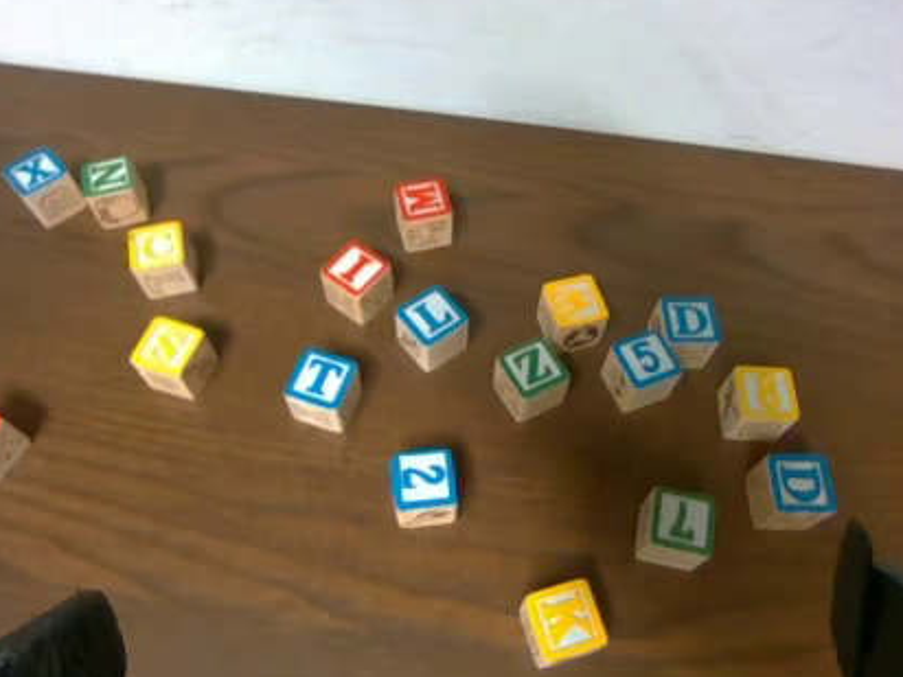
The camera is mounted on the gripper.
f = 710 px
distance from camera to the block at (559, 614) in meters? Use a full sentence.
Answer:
The distance from the camera to the block at (559, 614) is 0.320 metres.
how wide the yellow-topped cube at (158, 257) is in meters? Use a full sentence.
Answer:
Side to side, the width of the yellow-topped cube at (158, 257) is about 0.036 metres.
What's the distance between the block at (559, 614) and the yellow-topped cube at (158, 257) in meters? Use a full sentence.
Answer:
The vector from the block at (559, 614) to the yellow-topped cube at (158, 257) has a length of 0.290 metres.
